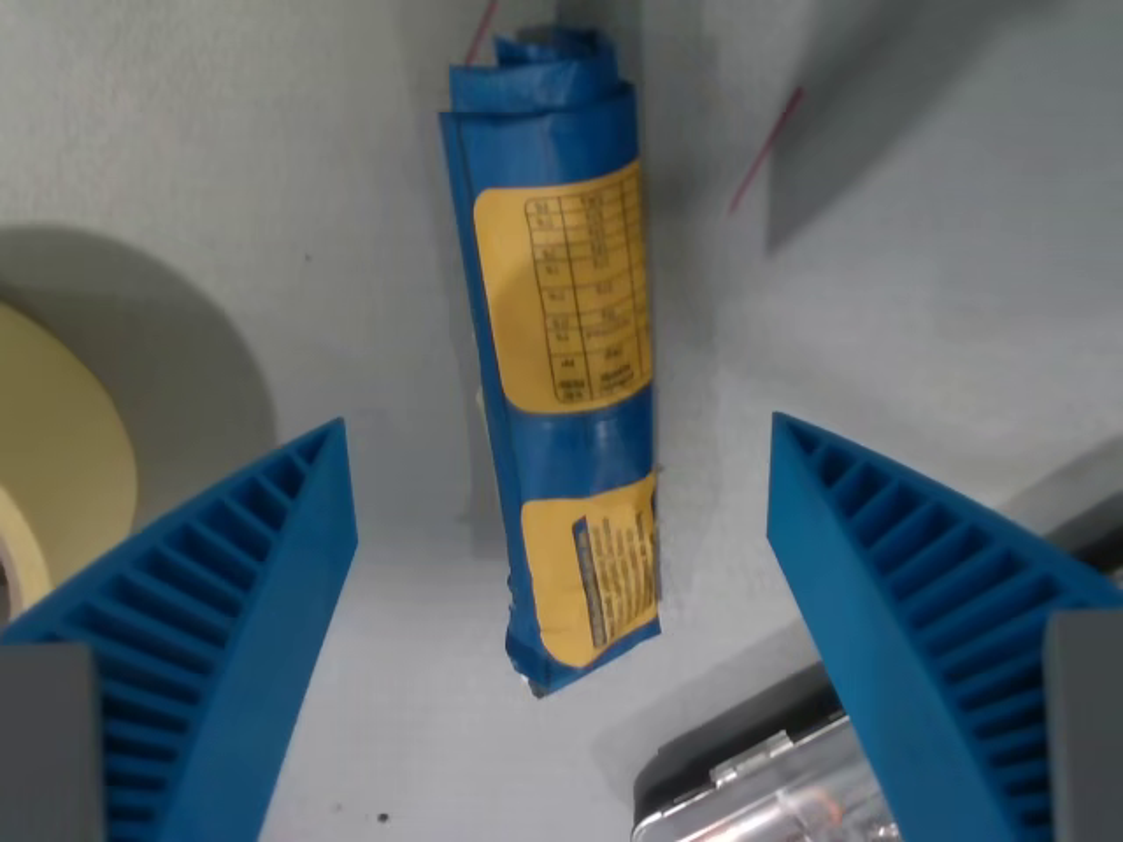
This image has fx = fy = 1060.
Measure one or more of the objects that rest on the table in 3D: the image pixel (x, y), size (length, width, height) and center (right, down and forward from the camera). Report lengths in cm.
- blue wrapped package: [541, 144]; [14.8, 3.8, 3.1]; [0.1, -0.8, 24.0] cm

